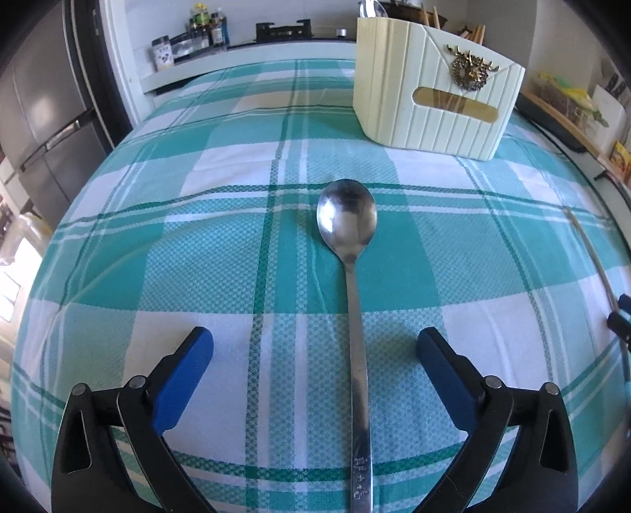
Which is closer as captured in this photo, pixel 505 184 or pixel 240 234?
pixel 240 234

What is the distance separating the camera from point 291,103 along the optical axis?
27.4cm

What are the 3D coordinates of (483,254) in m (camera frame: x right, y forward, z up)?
(0.116, 0.137, 0.005)

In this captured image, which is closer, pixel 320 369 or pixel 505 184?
pixel 320 369

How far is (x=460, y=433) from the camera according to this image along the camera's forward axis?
3.14 inches

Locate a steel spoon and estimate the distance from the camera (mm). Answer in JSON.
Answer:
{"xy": [347, 220], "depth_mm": 138}

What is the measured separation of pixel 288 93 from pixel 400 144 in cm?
20.8

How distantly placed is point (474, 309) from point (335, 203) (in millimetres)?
104

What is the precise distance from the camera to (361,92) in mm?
212

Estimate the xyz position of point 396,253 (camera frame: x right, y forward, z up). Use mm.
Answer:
(49, 138, 4)

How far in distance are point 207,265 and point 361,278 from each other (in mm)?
89

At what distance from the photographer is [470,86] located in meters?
0.136

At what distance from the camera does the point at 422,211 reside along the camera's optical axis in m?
0.158

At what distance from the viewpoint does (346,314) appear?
11.9 centimetres

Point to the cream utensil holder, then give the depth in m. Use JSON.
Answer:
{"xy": [434, 98], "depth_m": 0.158}

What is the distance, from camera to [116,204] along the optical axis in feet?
0.572

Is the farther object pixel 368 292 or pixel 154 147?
pixel 154 147

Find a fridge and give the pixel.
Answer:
[43, 110]

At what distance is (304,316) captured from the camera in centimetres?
11.8
